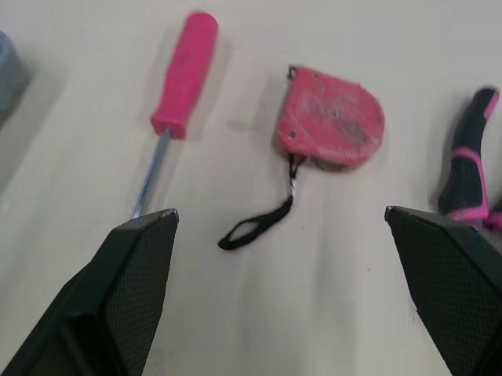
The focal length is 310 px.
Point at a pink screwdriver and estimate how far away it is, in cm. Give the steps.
Location: (187, 70)
Opposite edges: (155, 110), (187, 121)
Span in the image = √((187 − 155)² + (121 − 110)²) = 34 px
Real span ≈ 1.8 cm
Distance from the camera = focal length × real span ÷ span in the image = 310 × 1.8 ÷ 34 = 16.4 cm
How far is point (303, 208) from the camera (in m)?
0.171
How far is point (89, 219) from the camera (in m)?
0.155
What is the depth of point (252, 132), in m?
0.187
